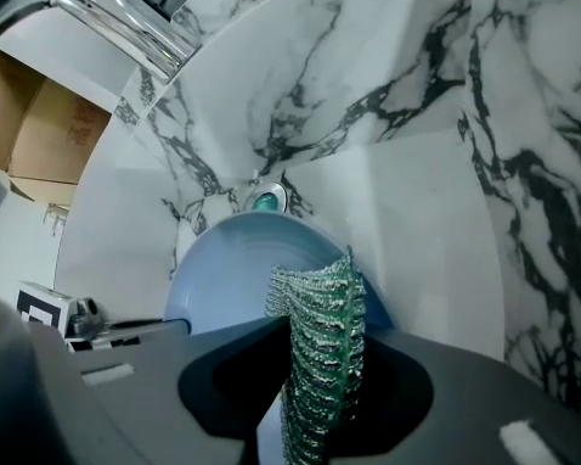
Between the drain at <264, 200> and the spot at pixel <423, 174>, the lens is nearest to the spot at pixel <423, 174>.
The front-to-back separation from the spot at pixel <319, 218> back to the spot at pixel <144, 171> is 4.2cm.
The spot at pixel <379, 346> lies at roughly 6.4cm from the camera.
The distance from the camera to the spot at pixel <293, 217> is 12.3cm.
